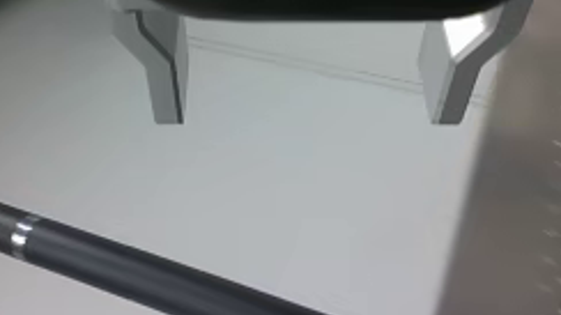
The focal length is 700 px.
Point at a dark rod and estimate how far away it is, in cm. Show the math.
Location: (49, 244)
Opposite edges: (46, 267), (61, 224)
Apparent size = √((61 - 46)² + (267 - 224)²) = 46 px
True size ≈ 2.8 cm
Distance = focal length × true size / apparent size = 700 × 2.8 / 46 = 42.6 cm
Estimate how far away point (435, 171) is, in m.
1.43
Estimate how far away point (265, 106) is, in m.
1.59
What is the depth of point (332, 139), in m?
1.50
